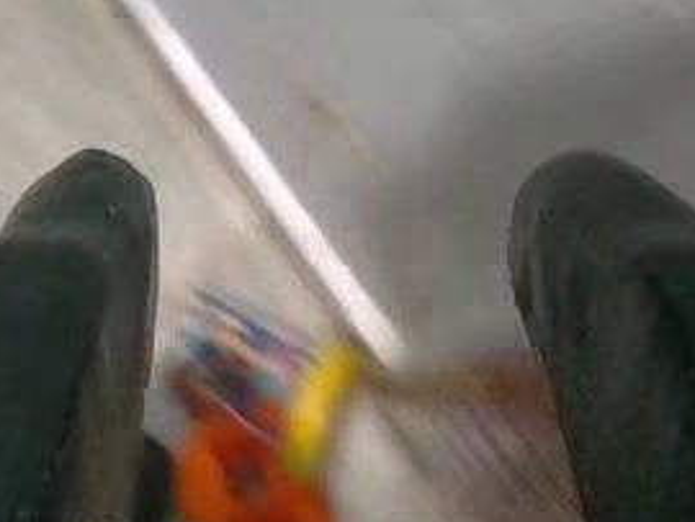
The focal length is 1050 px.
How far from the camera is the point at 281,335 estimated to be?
2.214 ft

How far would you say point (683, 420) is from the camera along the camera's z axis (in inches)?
2.79

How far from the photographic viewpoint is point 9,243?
0.076 m

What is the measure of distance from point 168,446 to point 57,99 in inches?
9.49

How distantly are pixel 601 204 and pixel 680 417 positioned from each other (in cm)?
2.3

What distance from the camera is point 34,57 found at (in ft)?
2.287

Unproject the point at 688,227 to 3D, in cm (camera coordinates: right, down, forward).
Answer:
(2.6, -0.3, 8.2)

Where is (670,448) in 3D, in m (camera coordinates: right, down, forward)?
(0.021, 0.012, 0.074)

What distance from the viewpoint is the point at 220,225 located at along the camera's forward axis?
683mm

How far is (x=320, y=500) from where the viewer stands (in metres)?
0.658

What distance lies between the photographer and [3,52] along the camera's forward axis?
2.289 feet

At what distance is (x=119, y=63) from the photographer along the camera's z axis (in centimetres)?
69.7

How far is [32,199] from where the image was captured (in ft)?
0.295

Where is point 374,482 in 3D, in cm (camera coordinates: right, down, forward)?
(1.5, 13.4, 67.0)

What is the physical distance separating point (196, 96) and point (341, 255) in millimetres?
135
